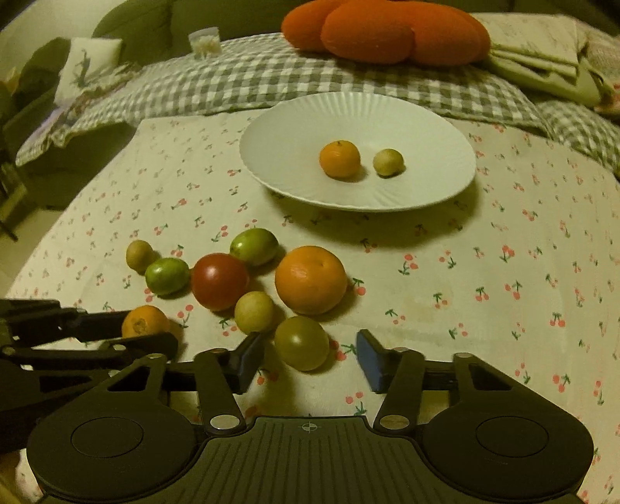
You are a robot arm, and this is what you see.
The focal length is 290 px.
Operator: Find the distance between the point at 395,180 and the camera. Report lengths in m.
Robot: 0.242 m
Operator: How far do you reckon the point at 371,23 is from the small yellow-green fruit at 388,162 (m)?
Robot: 0.227 m
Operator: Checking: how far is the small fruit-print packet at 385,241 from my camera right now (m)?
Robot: Small fruit-print packet not visible
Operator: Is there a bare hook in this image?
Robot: Nope
